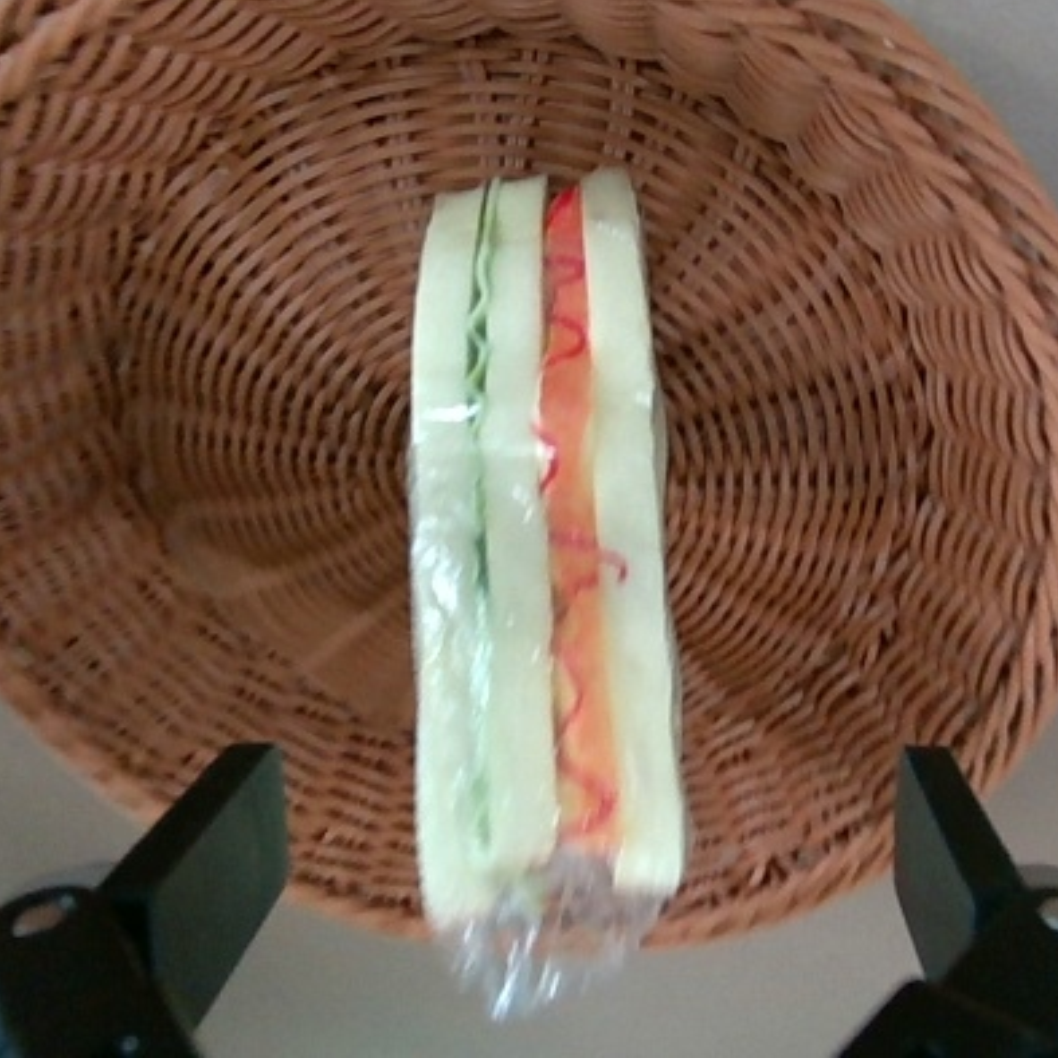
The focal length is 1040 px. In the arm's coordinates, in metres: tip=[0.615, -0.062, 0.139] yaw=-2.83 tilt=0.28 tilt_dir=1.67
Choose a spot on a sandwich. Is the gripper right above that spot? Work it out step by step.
Sandwich: pixel (546, 573)
Spot straight below the gripper: (625, 599)
Offset right in the image ~ -0.016 m
Offset up in the image ~ 0.005 m
Image right, in the arm's axes = (cos(yaw), sin(yaw)) = (cos(-2.83), sin(-2.83)) = (-0.952, -0.307)
Image up, in the arm's axes = (-sin(yaw), cos(yaw)) = (0.307, -0.952)
Move = offset right * image right + offset up * image up = -0.016 * (-0.952, -0.307) + 0.005 * (0.307, -0.952) = (0.017, 0.000) m
New position = tip + move = (0.615, -0.062) + (0.017, 0.000) = (0.632, -0.062) m
Distance to move = sqrt(0.017**2 + 0.000**2) = 0.017 m
Lined up (within 0.02 m)? 0.017 < 0.02, so yes
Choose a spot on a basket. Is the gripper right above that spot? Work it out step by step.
Basket: pixel (884, 331)
Spot straight below the gripper: (625, 599)
Offset right in the image ~ 0.058 m
Offset up in the image ~ 0.027 m
Image right, in the arm's axes = (cos(yaw), sin(yaw)) = (cos(-2.83), sin(-2.83)) = (-0.952, -0.307)
Image up, in the arm's axes = (-sin(yaw), cos(yaw)) = (0.307, -0.952)
Move = offset right * image right + offset up * image up = 0.058 * (-0.952, -0.307) + 0.027 * (0.307, -0.952) = (-0.047, -0.044) m
New position = tip + move = (0.615, -0.062) + (-0.047, -0.044) = (0.568, -0.106) m
Distance to move = sqrt((-0.047)**2 + (-0.044)**2) = 0.064 m
Lined up (within 0.02 m)? 0.064 >= 0.02, so no
